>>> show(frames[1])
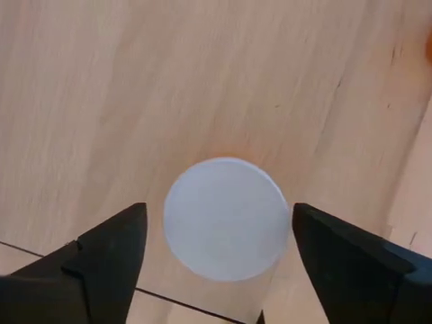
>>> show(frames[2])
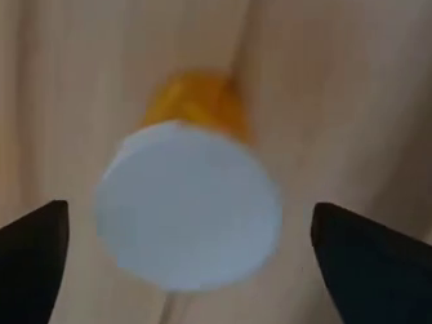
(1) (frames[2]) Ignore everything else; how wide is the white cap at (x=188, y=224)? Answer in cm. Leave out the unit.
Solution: 4.3
